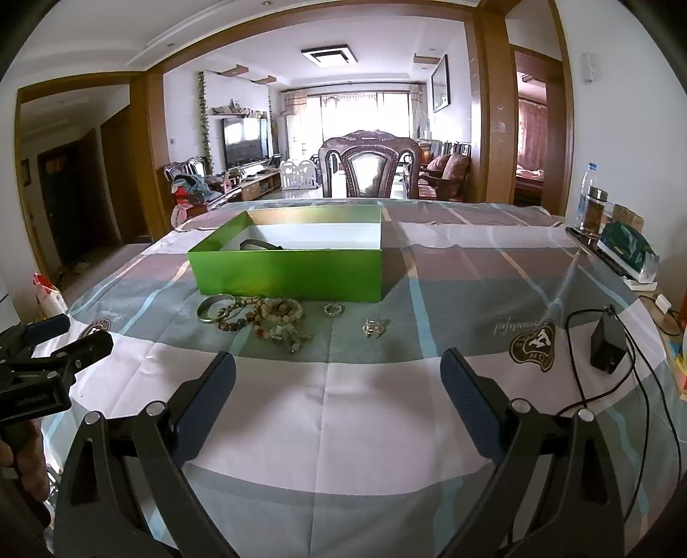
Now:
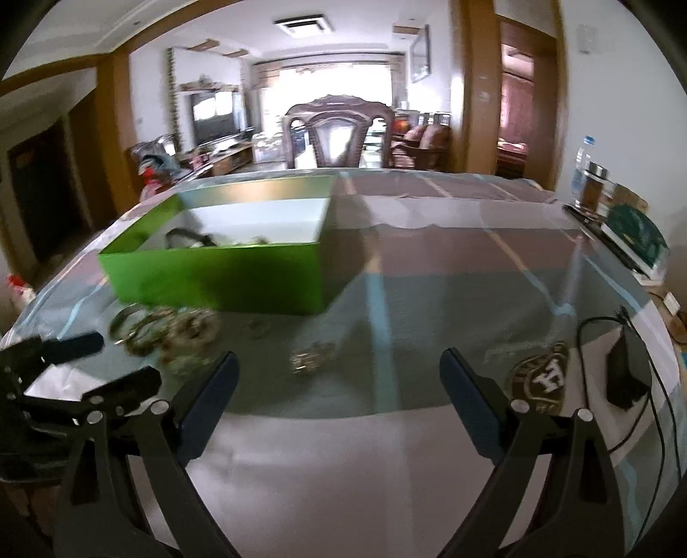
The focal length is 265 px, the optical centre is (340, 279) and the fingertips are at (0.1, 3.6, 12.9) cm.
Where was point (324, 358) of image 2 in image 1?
[385, 328]
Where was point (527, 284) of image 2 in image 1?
[527, 286]
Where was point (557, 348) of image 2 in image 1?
[545, 323]
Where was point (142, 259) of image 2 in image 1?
[227, 258]
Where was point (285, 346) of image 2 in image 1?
[356, 321]
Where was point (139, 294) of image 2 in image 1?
[221, 287]
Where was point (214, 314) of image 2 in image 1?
[296, 301]
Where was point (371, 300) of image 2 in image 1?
[412, 294]
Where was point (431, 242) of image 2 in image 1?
[455, 257]
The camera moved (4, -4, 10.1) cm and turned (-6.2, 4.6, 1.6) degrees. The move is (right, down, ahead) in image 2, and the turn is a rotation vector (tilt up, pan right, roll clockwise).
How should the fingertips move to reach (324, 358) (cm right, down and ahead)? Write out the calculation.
In image 1: (385, 328)
Lens distortion: small
Without the rotation = (385, 328) rotated by (6.2, -4.6, -1.6) degrees = (364, 298)
Parallax in y = 298 − 358 = -60 px
Pixels from centre = 298 − 279 = 19 px
Depth = (focal length × move down − pixels from centre × move ahead) ÷ parallax = (265 × (-4) − 19 × 10.1) ÷ (-60) = (-1060 − 191.9) ÷ (-60) = -1251.9 ÷ (-60) = 20.9 cm
Right of the camera ≈ -1.2 cm
Down from the camera ≈ 6.4 cm
From the fingertips = (right, down, depth) − fingertips = (-1.2, 6.4, 20.9) − (0.1, 3.6, 12.9) = (-1.3, 2.8, 8.0) cm
Between the fingers? no
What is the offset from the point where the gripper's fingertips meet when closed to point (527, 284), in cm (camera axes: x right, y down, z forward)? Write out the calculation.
In image 1: (527, 286)
Lens distortion: too large to triangulate
Estimated depth ≈ 26.4 cm
Right of the camera ≈ 22.8 cm
Down from the camera ≈ 0.6 cm
From the fingertips = (right, down, depth) − fingertips = (22.8, 0.6, 26.4) − (0.1, 3.6, 12.9) = (22.7, -3.0, 13.5) cm
Between the fingers? no
